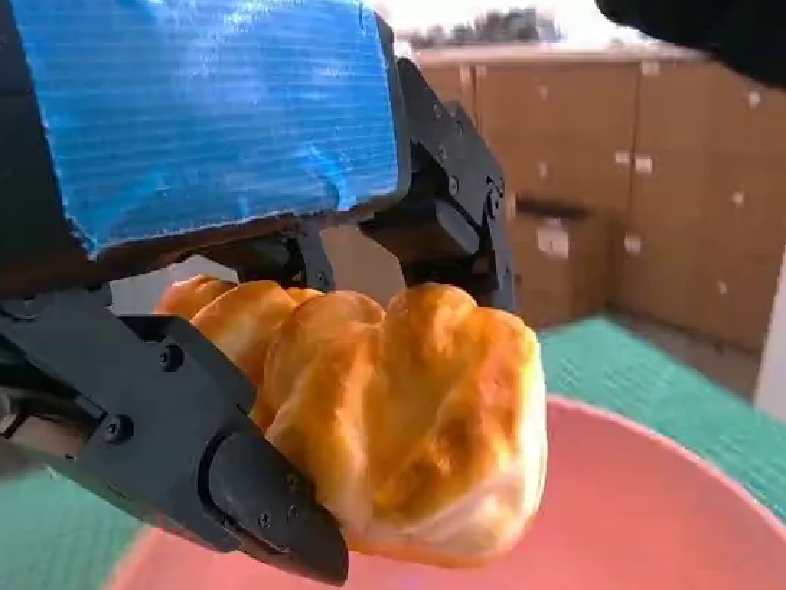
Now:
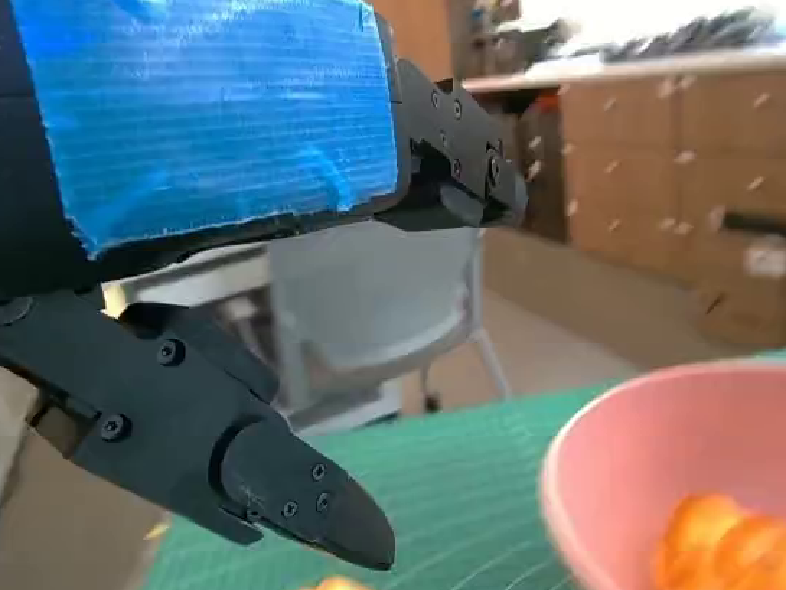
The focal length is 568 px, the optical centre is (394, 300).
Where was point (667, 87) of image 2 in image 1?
[467, 73]
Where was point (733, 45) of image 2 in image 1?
[521, 39]
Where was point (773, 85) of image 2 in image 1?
[552, 77]
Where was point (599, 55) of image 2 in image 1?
[406, 40]
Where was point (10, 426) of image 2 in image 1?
out of view
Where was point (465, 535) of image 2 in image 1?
out of view
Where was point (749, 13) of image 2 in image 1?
[532, 11]
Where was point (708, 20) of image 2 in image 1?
[501, 14]
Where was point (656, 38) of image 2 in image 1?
[456, 27]
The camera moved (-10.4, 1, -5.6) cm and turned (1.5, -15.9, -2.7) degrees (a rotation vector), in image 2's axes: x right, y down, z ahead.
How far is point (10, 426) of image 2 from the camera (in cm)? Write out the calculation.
Same point in image 1: out of view, so can't triangulate
Estimated depth: about 185.4 cm
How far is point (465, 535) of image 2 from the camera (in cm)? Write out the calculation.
Same point in image 1: out of view, so can't triangulate
Estimated depth: about 33.8 cm
